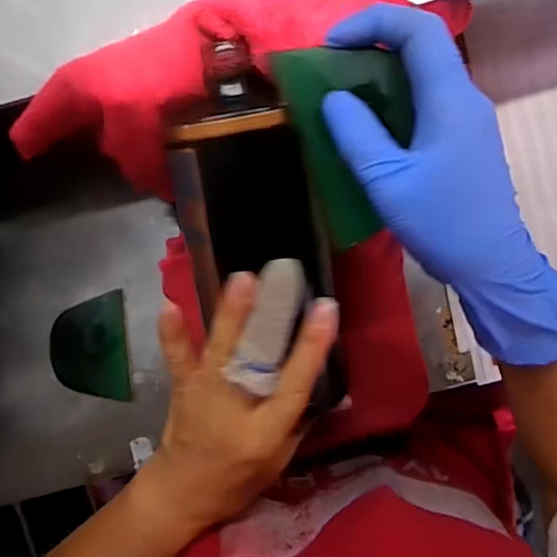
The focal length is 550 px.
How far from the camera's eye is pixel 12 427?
0.43 metres

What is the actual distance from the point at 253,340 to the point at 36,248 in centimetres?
24.5

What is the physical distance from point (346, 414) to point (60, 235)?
0.835 feet

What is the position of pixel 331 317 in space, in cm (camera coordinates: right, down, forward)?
(2.6, 1.9, 27.1)

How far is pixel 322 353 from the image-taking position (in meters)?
0.27

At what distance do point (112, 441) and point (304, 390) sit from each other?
213mm

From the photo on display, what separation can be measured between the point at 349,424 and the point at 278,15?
9.76 inches

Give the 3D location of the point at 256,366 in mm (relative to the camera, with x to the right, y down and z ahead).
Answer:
(-11, 43, 266)

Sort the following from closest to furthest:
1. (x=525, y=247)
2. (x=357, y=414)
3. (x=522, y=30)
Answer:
(x=525, y=247) < (x=357, y=414) < (x=522, y=30)

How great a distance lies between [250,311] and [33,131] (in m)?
0.17

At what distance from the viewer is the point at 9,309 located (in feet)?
1.40

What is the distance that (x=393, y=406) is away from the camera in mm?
376

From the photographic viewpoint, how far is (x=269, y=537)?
1.061 ft

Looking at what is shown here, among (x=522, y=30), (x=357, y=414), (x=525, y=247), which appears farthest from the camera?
(x=522, y=30)

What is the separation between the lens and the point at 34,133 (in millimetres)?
317

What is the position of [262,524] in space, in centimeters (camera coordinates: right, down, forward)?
(-1.0, 15.1, 33.7)

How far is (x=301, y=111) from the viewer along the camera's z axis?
0.26 m

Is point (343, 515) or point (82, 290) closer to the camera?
point (343, 515)

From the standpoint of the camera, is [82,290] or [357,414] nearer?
[357,414]

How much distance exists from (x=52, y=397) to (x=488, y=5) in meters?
0.44

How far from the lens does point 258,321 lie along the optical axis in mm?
260

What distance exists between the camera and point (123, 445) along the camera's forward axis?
0.42 m

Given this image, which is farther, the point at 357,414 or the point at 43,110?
the point at 357,414
